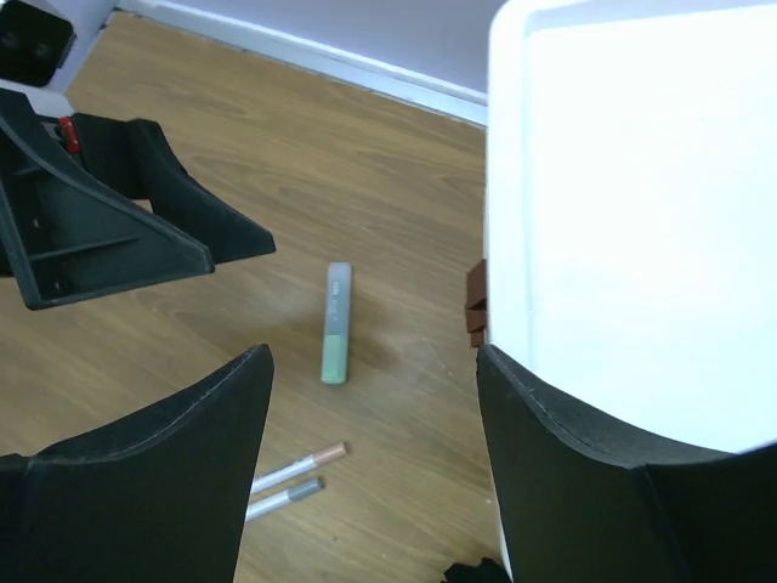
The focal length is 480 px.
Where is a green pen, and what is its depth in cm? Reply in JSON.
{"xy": [338, 286], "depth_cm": 46.7}
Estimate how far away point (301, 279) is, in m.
0.492
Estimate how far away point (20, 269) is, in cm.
21.5
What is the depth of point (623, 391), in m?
0.190
